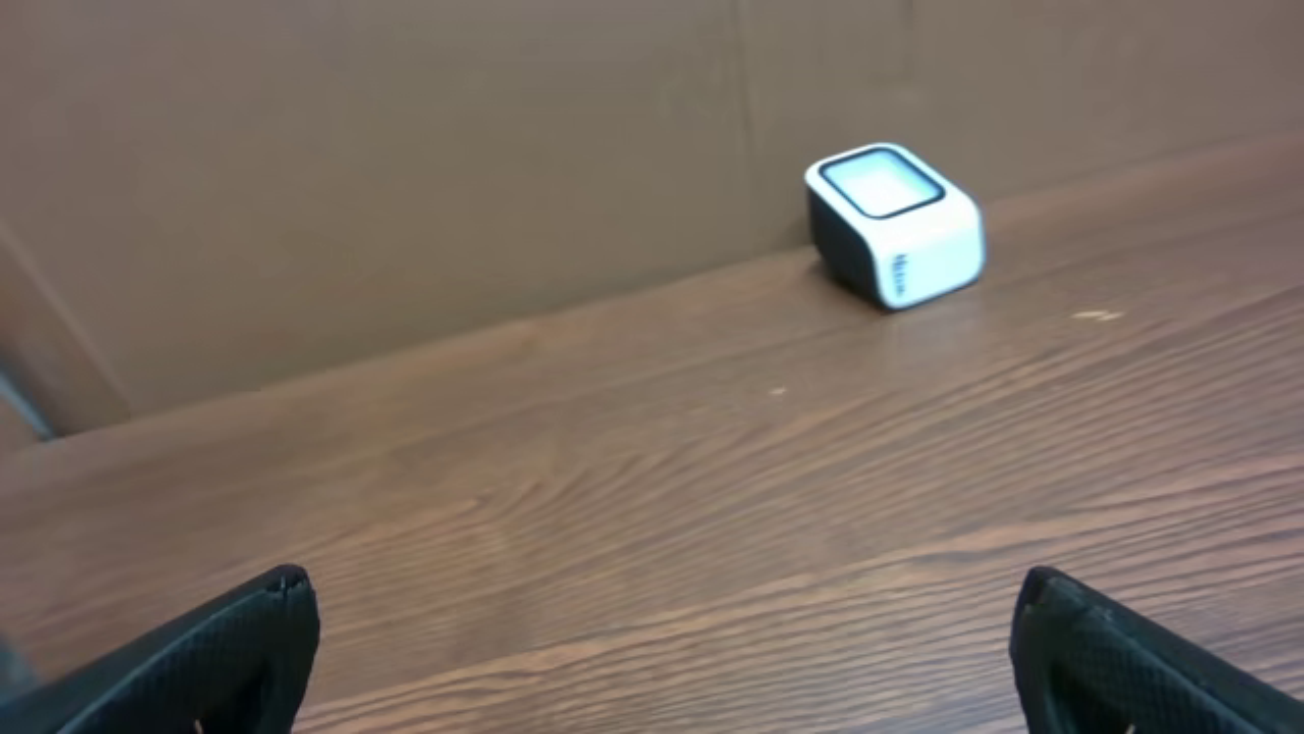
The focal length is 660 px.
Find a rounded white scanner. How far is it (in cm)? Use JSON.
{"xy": [893, 217], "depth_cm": 47.4}
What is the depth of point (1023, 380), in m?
0.388
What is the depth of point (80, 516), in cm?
48.7
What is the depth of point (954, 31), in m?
0.557
